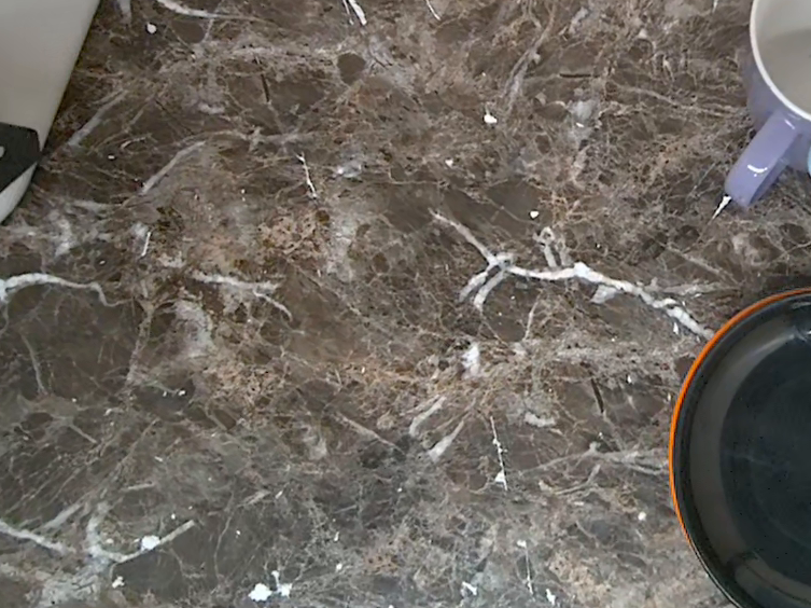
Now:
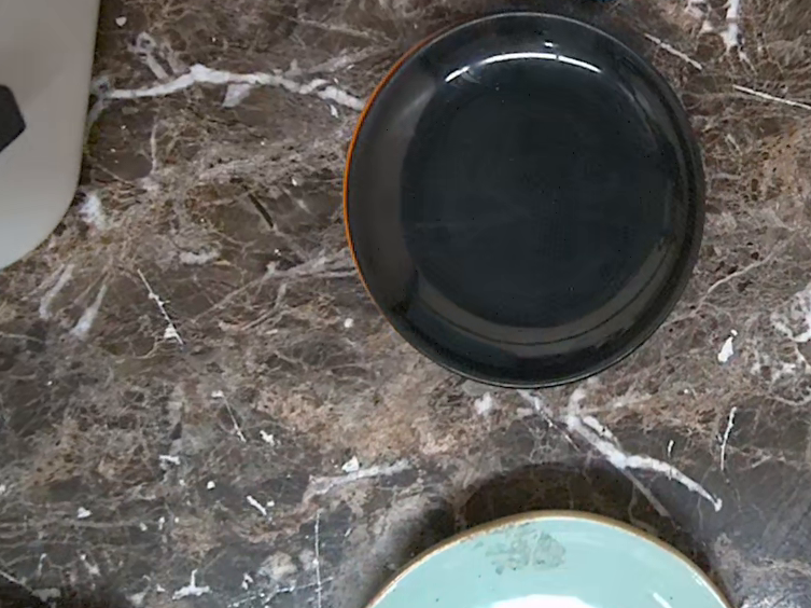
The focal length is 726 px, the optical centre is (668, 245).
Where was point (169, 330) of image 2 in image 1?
[500, 475]
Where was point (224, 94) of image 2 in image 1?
[594, 291]
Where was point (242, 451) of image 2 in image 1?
[527, 602]
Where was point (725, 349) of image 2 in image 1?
out of view
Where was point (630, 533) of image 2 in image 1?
out of view
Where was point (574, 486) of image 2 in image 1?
out of view
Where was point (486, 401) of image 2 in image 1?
out of view
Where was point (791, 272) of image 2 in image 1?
out of view
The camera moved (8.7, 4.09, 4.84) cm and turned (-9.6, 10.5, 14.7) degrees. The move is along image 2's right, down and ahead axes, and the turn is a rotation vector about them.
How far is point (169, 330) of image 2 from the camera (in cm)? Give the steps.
In image 1: (500, 475)
Lens distortion: small, but non-square pixels can throw off triangulation
Depth: about 31.1 cm
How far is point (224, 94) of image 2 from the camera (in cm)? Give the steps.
In image 1: (594, 291)
Lens distortion: small, but non-square pixels can throw off triangulation
Depth: about 31.7 cm
